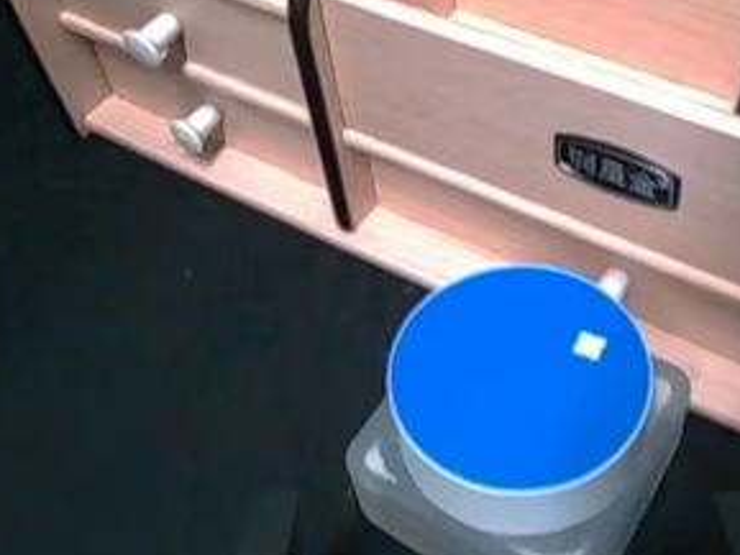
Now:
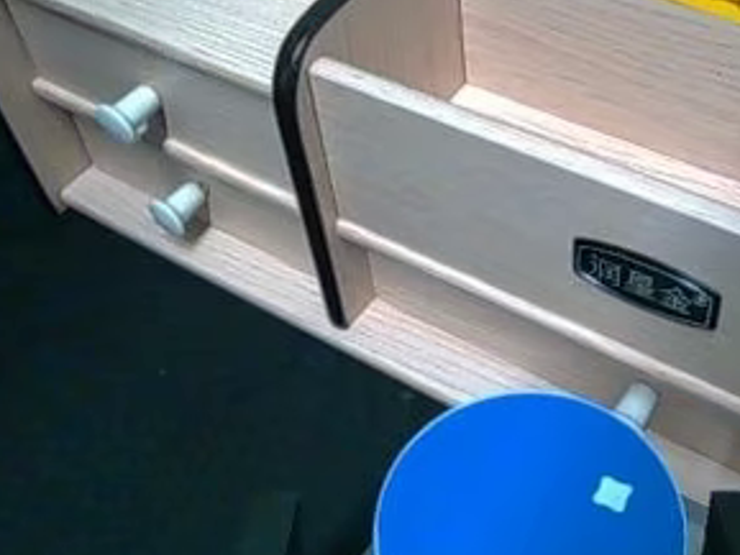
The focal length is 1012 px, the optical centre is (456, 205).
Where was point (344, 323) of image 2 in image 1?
[350, 227]
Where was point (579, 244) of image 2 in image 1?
[559, 138]
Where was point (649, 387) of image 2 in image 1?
[622, 269]
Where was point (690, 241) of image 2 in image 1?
[654, 131]
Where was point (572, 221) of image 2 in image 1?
[553, 118]
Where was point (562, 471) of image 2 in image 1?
[544, 330]
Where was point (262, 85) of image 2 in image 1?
[277, 7]
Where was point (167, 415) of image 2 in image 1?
[193, 311]
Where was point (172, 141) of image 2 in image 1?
[191, 65]
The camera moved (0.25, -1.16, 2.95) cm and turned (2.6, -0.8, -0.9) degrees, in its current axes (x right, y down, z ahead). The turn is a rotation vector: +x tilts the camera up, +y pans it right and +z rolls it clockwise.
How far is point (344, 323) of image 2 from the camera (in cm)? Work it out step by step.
Match in image 1: (350, 227)
Lens distortion: small
Without the rotation = (350, 227) rotated by (-2.6, 0.8, 0.9) degrees = (363, 271)
Disparity in y = 271 - 323 = -52 px
Pixels from centre = 271 - 205 = 66 px
Depth = (focal length · move down - pixels from centre · move ahead) / disparity = (1012 · (-1.16) - 66 · 2.95) / (-52) = (-1173.92 - 194.7) / (-52) = -1368.62 / (-52) = 26.3 cm
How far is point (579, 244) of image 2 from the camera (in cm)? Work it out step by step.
Match in image 1: (559, 138)
Lens distortion: small
Without the rotation = (559, 138) rotated by (-2.6, 0.8, 0.9) degrees = (574, 186)
Disparity in y = 186 - 244 = -58 px
Pixels from centre = 186 - 205 = -19 px
Depth = (focal length · move down - pixels from centre · move ahead) / disparity = (1012 · (-1.16) - (-19) · 2.95) / (-58) = (-1173.92 - (-56.05)) / (-58) = -1117.87 / (-58) = 19.3 cm
